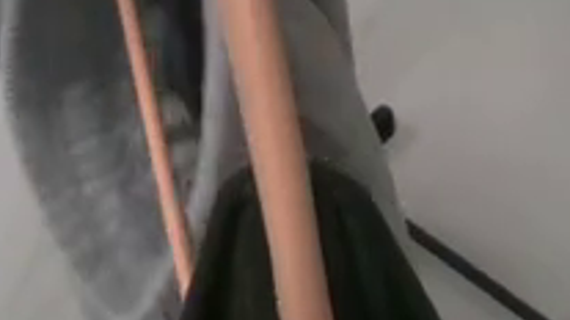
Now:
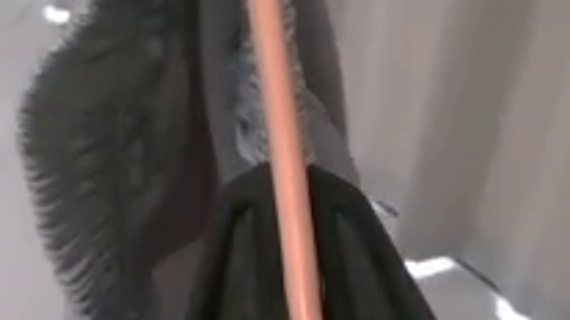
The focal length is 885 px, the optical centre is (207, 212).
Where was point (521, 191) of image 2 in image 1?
out of view
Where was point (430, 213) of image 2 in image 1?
out of view
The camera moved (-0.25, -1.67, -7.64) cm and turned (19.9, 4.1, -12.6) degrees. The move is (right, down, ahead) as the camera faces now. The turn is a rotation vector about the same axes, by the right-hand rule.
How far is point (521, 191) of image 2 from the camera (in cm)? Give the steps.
Same point in image 1: out of view, so can't triangulate
Estimated depth: about 146.6 cm
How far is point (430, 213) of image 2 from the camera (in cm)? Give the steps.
Same point in image 1: out of view, so can't triangulate
Estimated depth: about 161.0 cm
